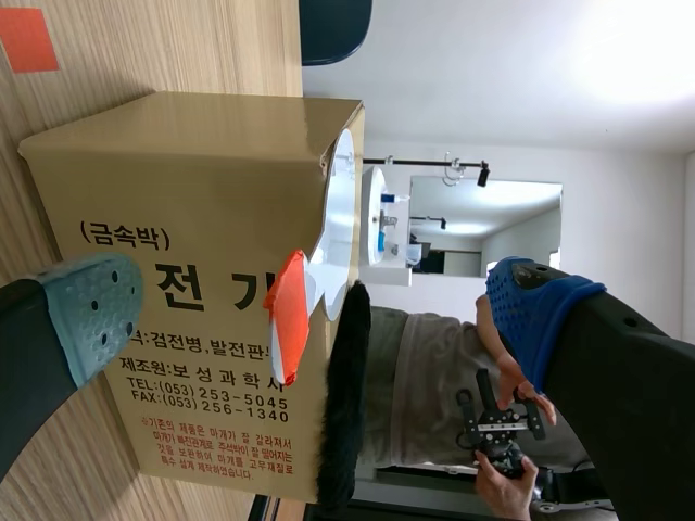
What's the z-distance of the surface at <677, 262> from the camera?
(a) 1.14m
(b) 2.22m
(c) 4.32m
(b) 2.22m
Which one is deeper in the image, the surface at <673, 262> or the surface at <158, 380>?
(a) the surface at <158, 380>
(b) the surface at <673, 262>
(b) the surface at <673, 262>
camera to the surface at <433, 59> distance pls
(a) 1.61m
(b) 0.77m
(a) 1.61m
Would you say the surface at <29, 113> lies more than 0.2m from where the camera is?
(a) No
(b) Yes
(a) No
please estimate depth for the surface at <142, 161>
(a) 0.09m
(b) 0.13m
(b) 0.13m
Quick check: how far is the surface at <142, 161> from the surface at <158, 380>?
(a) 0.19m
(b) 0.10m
(b) 0.10m
